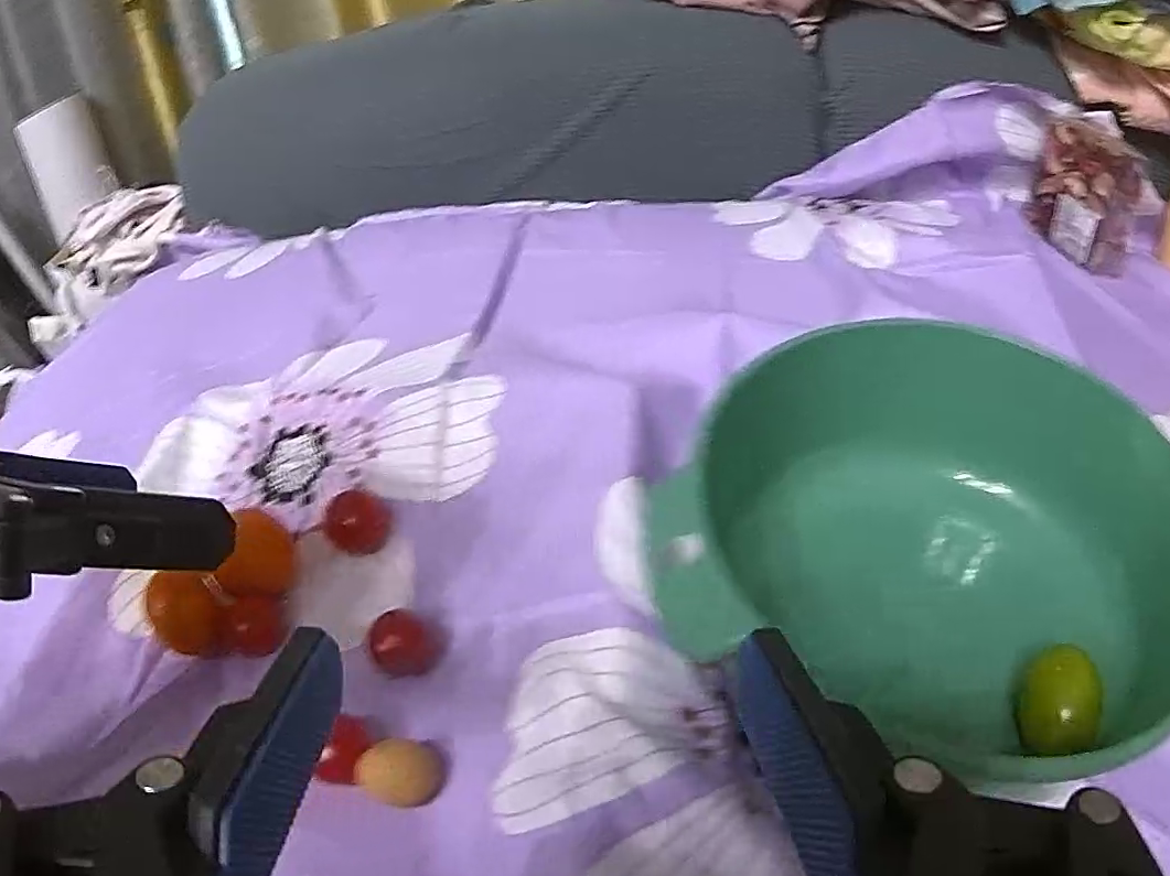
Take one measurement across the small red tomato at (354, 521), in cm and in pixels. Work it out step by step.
Actual size ≈ 3.3 cm
Edges: (326, 507), (388, 538)
Size in the image = √((388 - 326)² + (538 - 507)²) = 69 px
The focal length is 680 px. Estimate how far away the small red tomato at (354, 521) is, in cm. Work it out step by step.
Depth = focal length · actual size / size in the image = 680 · 3.3 / 69 = 32.5 cm
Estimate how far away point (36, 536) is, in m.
0.101
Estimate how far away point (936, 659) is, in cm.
22.2
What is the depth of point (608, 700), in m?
0.204
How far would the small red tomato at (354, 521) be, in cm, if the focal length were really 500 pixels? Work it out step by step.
Depth = focal length · actual size / size in the image = 500 · 3.3 / 69 = 23.9 cm
